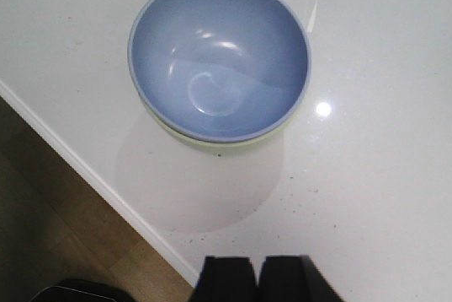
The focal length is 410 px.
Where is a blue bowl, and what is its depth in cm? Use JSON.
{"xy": [220, 69], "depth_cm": 36.7}
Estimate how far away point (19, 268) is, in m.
1.008
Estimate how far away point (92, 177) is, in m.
0.349
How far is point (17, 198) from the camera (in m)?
1.074
